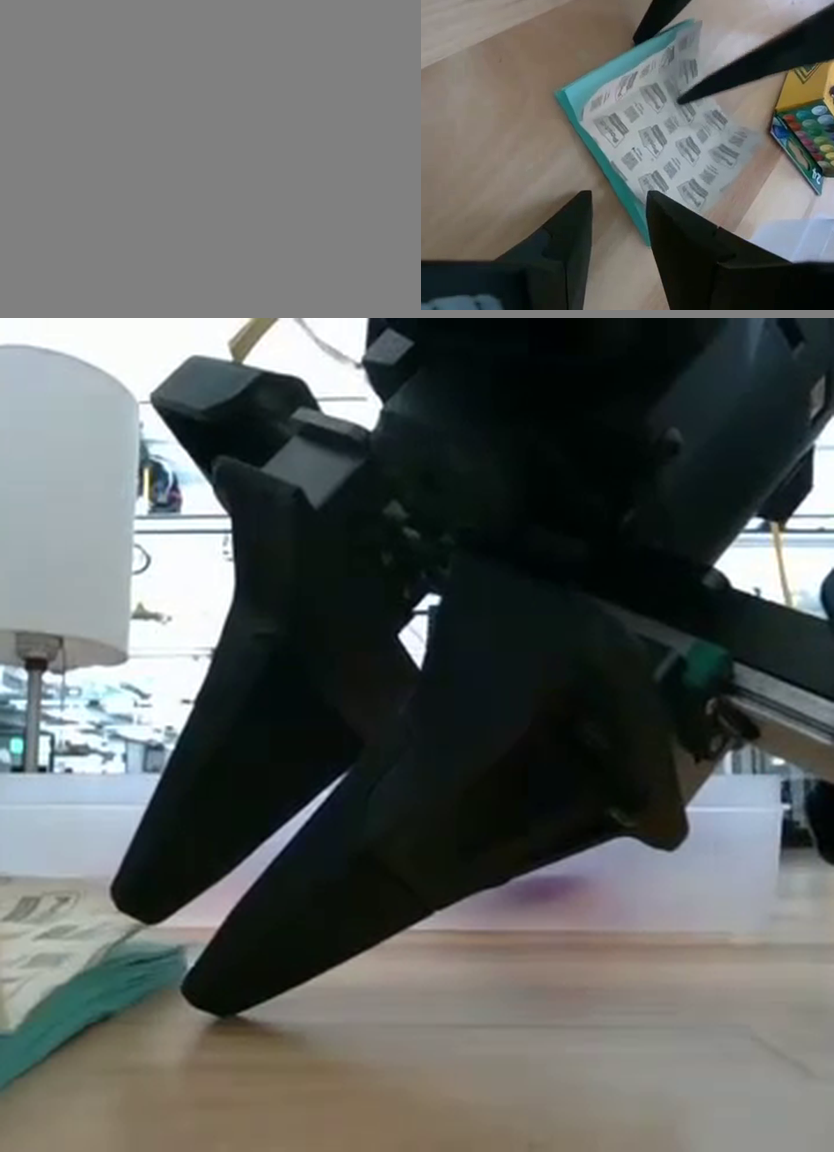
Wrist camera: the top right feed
What translation of the gripper, in its own frame, lands the fingertips on the cardboard crayon box at (828, 124)? Answer in a sentence.
For the tool tip to get to the cardboard crayon box at (828, 124), move it 5.2 inches right, 0.4 inches up and 2.8 inches forward.

